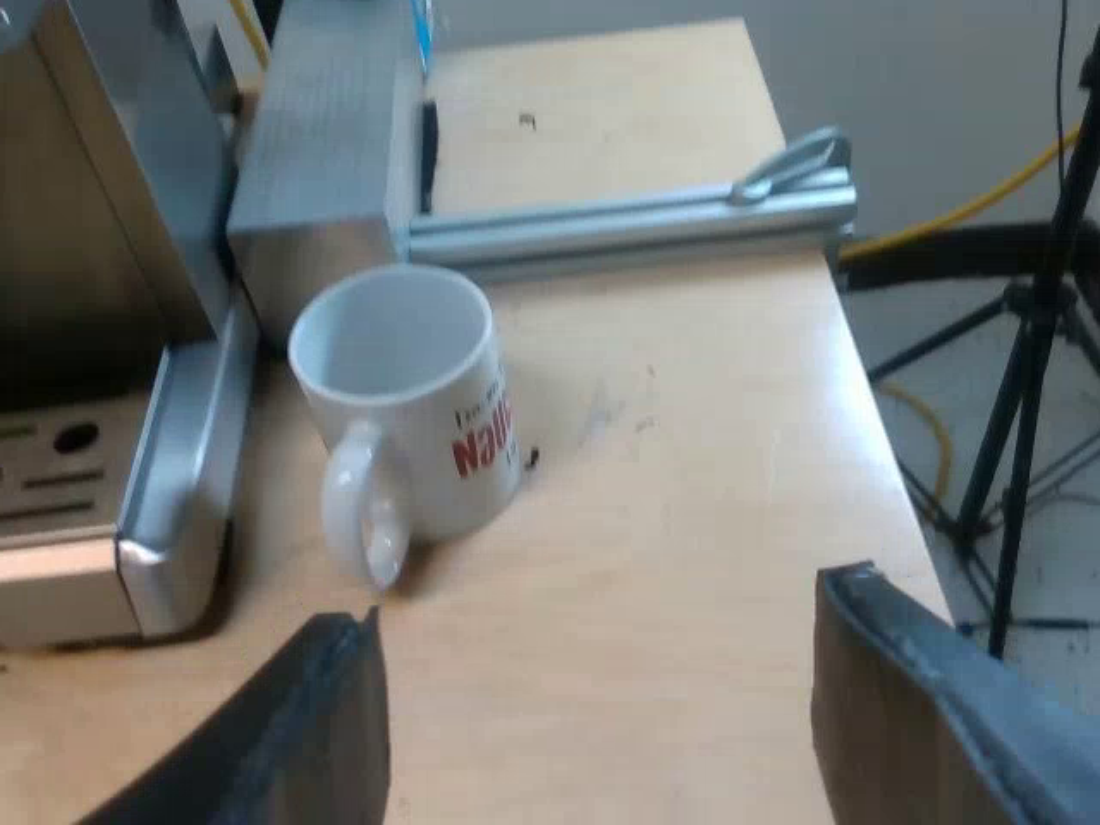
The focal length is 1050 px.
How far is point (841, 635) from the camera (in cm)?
11.2
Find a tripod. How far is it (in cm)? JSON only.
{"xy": [1044, 305], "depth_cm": 99.9}
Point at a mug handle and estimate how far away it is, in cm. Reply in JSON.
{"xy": [353, 497], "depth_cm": 38.6}
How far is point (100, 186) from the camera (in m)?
0.428
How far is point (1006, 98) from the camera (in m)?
1.458
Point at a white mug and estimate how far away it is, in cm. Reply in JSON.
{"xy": [396, 353], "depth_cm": 47.3}
